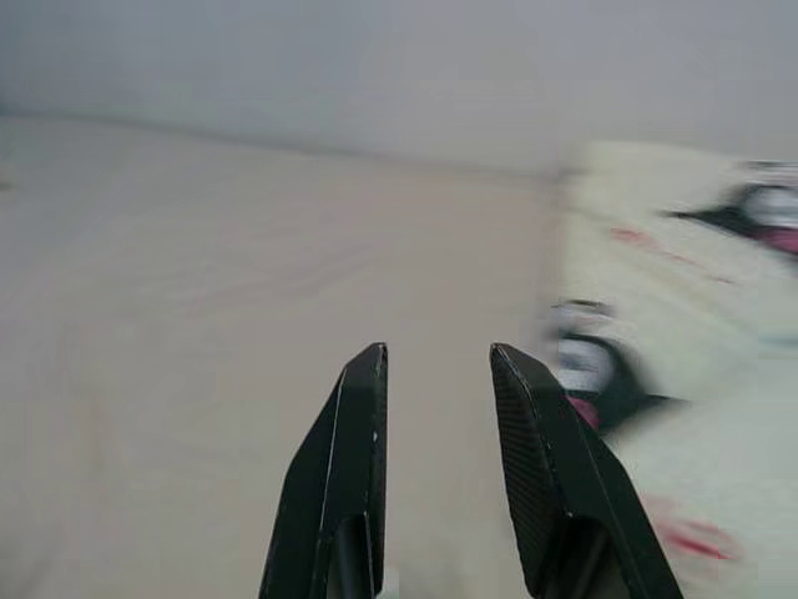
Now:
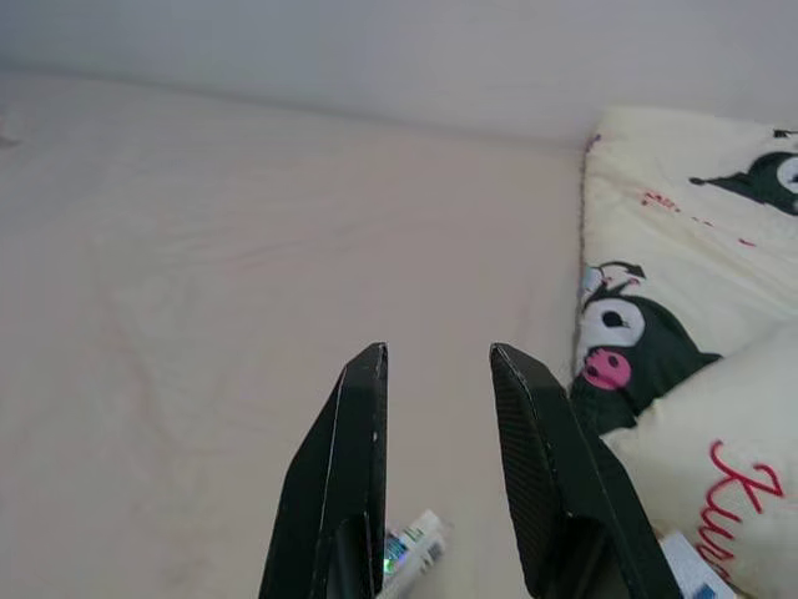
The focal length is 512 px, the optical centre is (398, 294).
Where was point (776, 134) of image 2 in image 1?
[753, 165]
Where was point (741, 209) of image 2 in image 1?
[715, 242]
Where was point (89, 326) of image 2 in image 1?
[52, 377]
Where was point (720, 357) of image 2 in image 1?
[683, 400]
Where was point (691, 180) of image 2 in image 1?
[665, 214]
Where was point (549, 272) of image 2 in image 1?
[520, 311]
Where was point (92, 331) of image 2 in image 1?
[55, 382]
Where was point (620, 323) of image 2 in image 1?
[586, 366]
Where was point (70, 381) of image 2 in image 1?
[27, 435]
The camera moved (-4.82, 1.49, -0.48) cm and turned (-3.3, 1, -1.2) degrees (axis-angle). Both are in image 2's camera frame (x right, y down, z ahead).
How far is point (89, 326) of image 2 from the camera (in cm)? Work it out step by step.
Match in image 1: (52, 377)
Lens distortion: small
Without the rotation = (52, 377) rotated by (3.3, -1, 1.2) degrees = (40, 340)
Parallax in x = 40 − 89 = -49 px
Pixels from centre = 40 − 398 = -358 px
Depth = (focal length × move right − pixels from centre × move ahead) ÷ parallax = (512 × (-4.82) − (-358) × (-0.48)) ÷ (-49) = (-2467.84 − 171.84) ÷ (-49) = -2639.68 ÷ (-49) = 53.9 cm
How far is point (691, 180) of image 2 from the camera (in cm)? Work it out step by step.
Match in image 1: (665, 214)
Lens distortion: small
Without the rotation = (665, 214) rotated by (3.3, -1, 1.2) degrees = (658, 190)
Parallax in x = 658 − 691 = -33 px
Pixels from centre = 658 − 398 = 260 px
Depth = (focal length × move right − pixels from centre × move ahead) ÷ parallax = (512 × (-4.82) − 260 × (-0.48)) ÷ (-33) = (-2467.84 − (-124.8)) ÷ (-33) = -2343.04 ÷ (-33) = 71.0 cm
